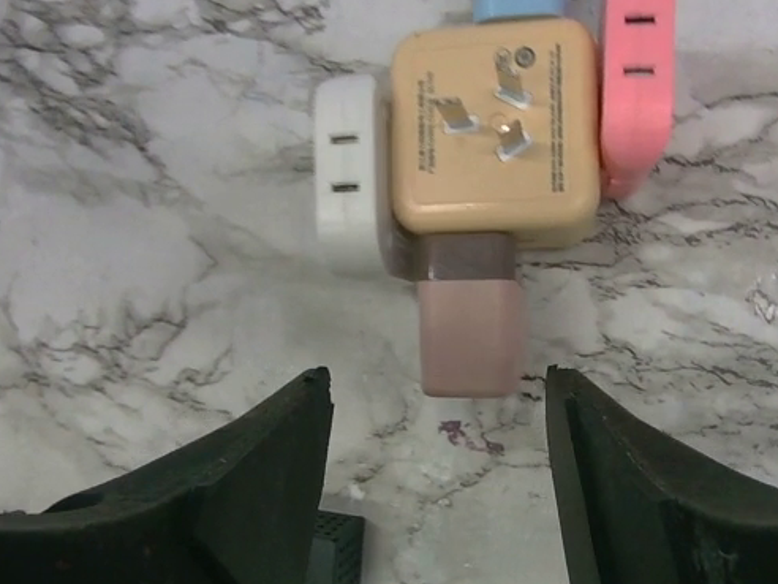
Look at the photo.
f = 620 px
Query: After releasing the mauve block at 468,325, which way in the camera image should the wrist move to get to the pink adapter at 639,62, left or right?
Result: Right
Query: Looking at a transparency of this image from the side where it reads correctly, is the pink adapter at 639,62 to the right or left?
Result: Right
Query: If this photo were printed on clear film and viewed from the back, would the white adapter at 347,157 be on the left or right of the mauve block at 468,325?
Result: Right
